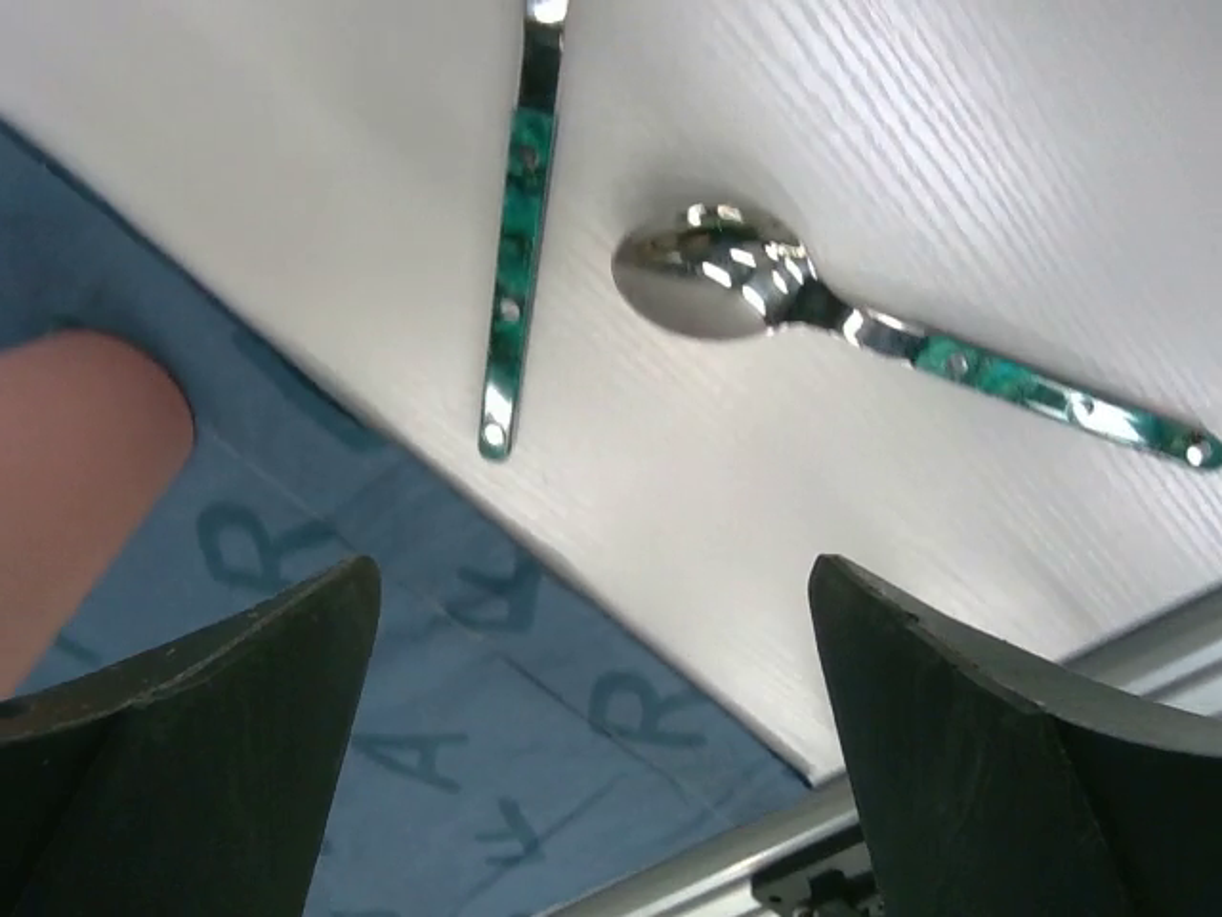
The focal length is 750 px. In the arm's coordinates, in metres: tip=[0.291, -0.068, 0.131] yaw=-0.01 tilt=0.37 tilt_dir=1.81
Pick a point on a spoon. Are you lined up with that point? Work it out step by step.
Spoon: pixel (722, 272)
Going straight down, the gripper lands at: (630, 361)
Gap right in the picture ≈ 0.027 m
Gap up in the picture ≈ 0.036 m
Picture right, in the arm's axes = (cos(yaw), sin(yaw)) = (cos(-0.01), sin(-0.01)) = (1.000, -0.010)
Picture up, in the arm's axes = (-sin(yaw), cos(yaw)) = (0.010, 1.000)
Move = gap right × picture right + gap up × picture up = 0.027 × (1.000, -0.010) + 0.036 × (0.010, 1.000) = (0.027, 0.036) m
Target = tip + move = (0.291, -0.068) + (0.027, 0.036) = (0.318, -0.032) m
Distance to move = √(0.027² + 0.036²) = 0.045 m
Lined up (within 0.02 m)? 0.045 ≥ 0.02, so no
